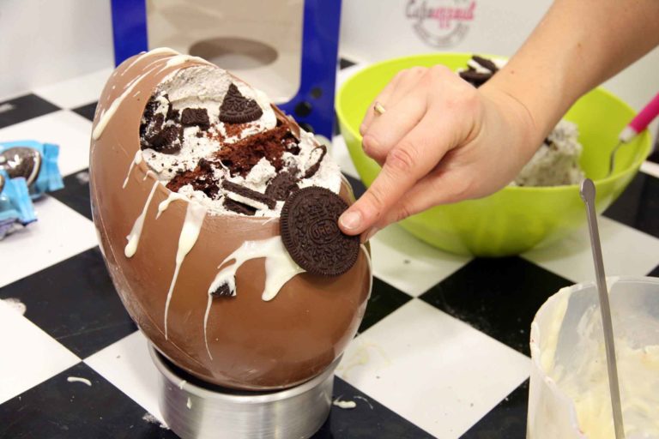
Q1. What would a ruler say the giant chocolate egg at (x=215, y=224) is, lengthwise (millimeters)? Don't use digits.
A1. one hundred eighty-eight millimetres

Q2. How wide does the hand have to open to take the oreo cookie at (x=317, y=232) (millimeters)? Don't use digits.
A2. forty-seven millimetres

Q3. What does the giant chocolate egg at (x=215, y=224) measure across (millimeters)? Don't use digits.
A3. one hundred twenty-nine millimetres

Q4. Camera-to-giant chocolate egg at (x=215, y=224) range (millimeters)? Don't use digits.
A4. six hundred twenty-two millimetres

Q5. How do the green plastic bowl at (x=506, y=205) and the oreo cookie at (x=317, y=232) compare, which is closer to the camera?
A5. the oreo cookie

